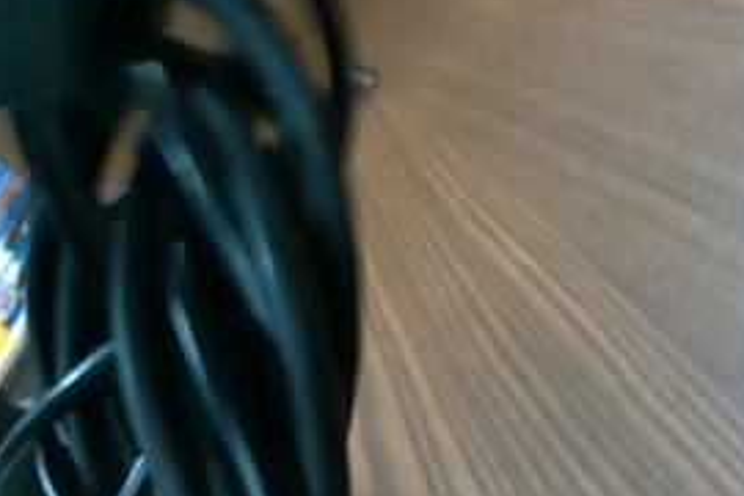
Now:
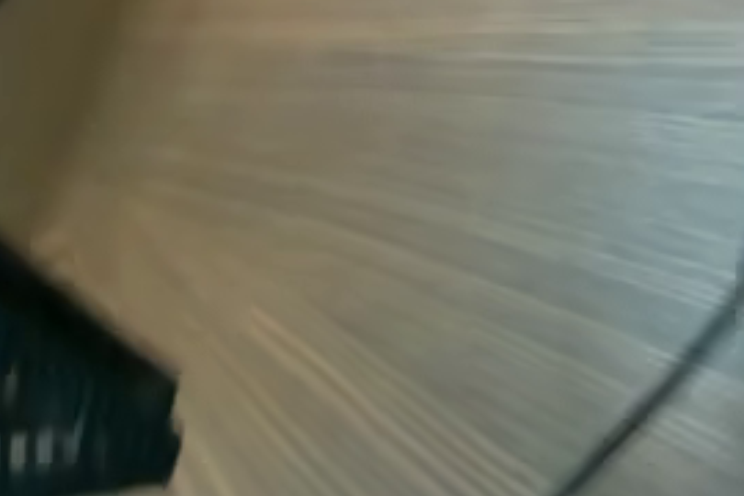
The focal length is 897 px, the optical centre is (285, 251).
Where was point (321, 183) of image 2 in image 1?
[619, 126]
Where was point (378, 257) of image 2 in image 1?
[678, 219]
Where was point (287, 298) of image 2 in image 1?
[553, 237]
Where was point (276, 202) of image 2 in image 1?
[559, 135]
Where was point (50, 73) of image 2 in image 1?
out of view
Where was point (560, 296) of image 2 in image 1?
out of view
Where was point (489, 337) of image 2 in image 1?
out of view
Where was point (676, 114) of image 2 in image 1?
out of view
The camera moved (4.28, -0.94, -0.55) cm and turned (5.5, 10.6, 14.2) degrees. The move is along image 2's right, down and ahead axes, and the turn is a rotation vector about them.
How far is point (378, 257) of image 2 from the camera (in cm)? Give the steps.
Same point in image 1: (678, 219)
Lens distortion: small
With the camera's turn undone = (678, 219) rotated by (-5.5, -10.6, -14.2) degrees = (486, 234)
Shift in x = 486 - 378 = 108 px
Pixels from centre = 486 - 285 = 201 px
Depth = (focal length * move right - pixels from centre * move ahead) / shift = (897 * 4.28 - 201 * (-0.55)) / 108 = (3839.16 - (-110.55)) / 108 = 3949.71 / 108 = 36.6 cm
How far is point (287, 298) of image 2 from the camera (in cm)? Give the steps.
Same point in image 1: (553, 237)
Lens distortion: small
With the camera's turn undone = (553, 237) rotated by (-5.5, -10.6, -14.2) degrees = (381, 279)
Shift in x = 381 - 287 = 94 px
Pixels from centre = 381 - 285 = 96 px
Depth = (focal length * move right - pixels from centre * move ahead) / shift = (897 * 4.28 - 96 * (-0.55)) / 94 = (3839.16 - (-52.8)) / 94 = 3891.96 / 94 = 41.4 cm
